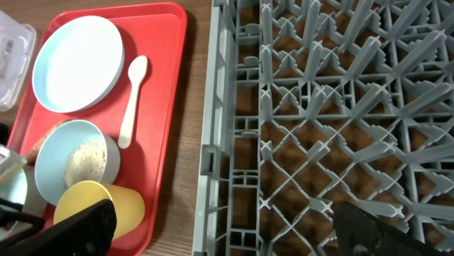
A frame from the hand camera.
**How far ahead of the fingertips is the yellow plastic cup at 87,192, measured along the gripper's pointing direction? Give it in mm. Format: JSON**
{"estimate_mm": 142}

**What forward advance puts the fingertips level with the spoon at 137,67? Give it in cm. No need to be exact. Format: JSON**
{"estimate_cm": 31}

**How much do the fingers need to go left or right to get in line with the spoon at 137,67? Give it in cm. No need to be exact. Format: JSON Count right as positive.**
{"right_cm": -15}

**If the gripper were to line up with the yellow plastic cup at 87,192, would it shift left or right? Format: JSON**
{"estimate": "left"}

